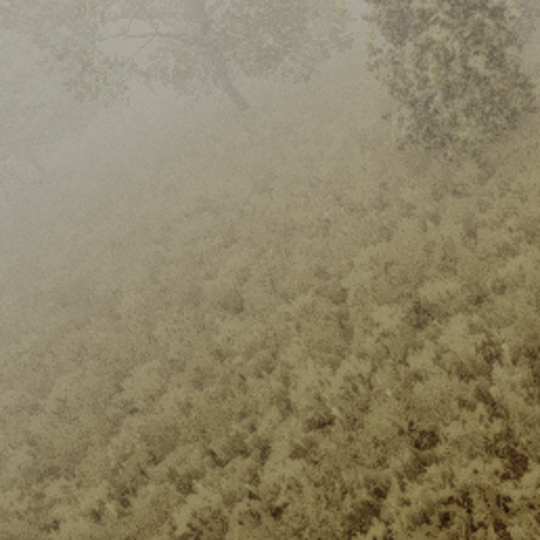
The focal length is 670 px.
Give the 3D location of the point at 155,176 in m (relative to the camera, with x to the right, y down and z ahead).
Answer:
(-3.66, -3.21, 24.68)

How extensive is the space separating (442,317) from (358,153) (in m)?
6.74

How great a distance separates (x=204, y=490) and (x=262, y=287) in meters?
4.38

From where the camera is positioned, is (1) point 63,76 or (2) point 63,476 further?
(1) point 63,76

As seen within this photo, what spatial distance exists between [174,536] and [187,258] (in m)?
8.15

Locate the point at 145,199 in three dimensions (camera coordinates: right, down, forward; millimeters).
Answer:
(-3626, -2181, 22367)

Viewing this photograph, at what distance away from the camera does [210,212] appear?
17.8 m

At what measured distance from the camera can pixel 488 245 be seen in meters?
8.56

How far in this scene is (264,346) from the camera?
10.1 m

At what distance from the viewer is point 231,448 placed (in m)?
8.46

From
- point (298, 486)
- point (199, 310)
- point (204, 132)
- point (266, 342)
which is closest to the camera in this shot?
point (298, 486)

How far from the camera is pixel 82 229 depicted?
2330 centimetres

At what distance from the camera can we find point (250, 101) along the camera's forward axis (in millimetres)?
28366

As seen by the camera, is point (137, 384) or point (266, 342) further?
point (137, 384)

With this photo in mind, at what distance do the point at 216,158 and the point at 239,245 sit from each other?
1004 cm

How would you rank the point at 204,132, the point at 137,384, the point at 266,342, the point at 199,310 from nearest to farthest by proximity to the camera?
the point at 266,342, the point at 137,384, the point at 199,310, the point at 204,132

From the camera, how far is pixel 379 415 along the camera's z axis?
6.39m

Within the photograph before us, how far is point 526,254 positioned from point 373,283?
1.96 meters

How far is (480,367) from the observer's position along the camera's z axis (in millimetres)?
6970

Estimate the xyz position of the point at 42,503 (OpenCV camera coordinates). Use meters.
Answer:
(-2.84, 3.07, 9.63)

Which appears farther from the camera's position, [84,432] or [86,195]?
[86,195]
